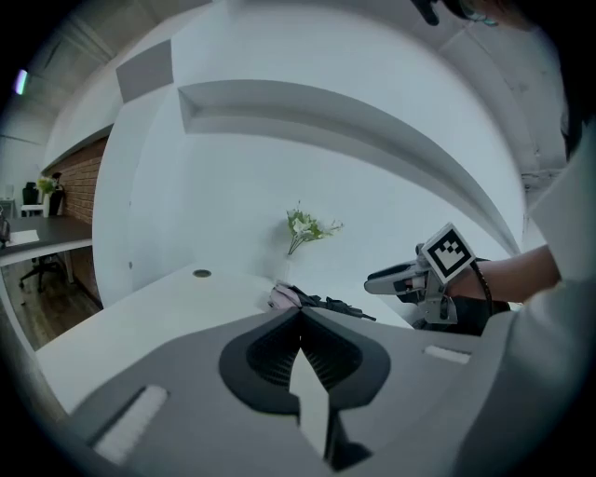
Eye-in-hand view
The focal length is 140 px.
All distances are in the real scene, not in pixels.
Operator: Pixel <196, 215> from pixel <366, 183>, distance? Use a full sentence.
Robot: The Euclidean distance from pixel <196, 215> to pixel <366, 183> measures 73.8 centimetres.
Operator: Please tell me the depth of pixel <366, 183> as seen from the camera. Use a full sentence.
Robot: In camera coordinates, pixel <366, 183> has a depth of 55.2 centimetres.
Operator: Please determine how far apart pixel <185, 230> and pixel <409, 148> are. Use a full sentence.
Robot: In the real scene, pixel <185, 230> and pixel <409, 148> are separated by 111.7 centimetres, point to point.
